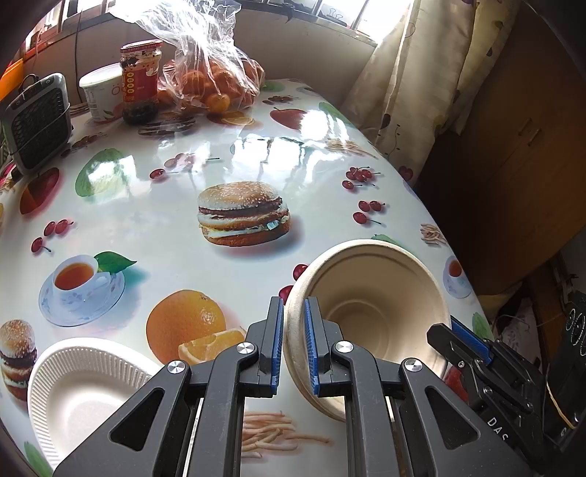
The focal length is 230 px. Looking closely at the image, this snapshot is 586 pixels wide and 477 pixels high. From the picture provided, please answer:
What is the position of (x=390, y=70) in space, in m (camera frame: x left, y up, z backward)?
(-0.287, 0.511, -0.458)

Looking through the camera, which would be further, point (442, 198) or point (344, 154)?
point (442, 198)

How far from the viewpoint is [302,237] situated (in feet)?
0.75

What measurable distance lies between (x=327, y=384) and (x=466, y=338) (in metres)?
0.14

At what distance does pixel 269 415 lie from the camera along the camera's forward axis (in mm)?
133

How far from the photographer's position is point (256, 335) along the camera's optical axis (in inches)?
3.53

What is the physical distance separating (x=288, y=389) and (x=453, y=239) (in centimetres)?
95.9

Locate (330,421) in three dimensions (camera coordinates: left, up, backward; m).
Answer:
(-0.032, -0.142, -0.140)

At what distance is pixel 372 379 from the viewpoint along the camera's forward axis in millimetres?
61

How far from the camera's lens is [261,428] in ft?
0.41

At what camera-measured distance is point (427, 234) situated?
0.957 feet

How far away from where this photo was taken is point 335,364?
0.246ft

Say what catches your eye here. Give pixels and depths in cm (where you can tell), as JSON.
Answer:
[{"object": "beige paper bowl", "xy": [370, 305], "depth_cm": 17.7}, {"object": "white tub", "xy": [101, 92]}, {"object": "red-labelled jar", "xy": [141, 81], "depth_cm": 20.0}, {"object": "small grey heater", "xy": [40, 121]}, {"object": "table", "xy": [183, 154], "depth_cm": 24.3}]

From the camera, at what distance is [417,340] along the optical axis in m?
0.15

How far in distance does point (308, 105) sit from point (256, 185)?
28.8 centimetres

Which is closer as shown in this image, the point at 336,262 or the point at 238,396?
the point at 238,396

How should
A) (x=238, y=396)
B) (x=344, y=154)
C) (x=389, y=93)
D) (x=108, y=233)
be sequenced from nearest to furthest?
(x=238, y=396), (x=108, y=233), (x=344, y=154), (x=389, y=93)

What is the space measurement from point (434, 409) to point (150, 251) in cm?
21.6
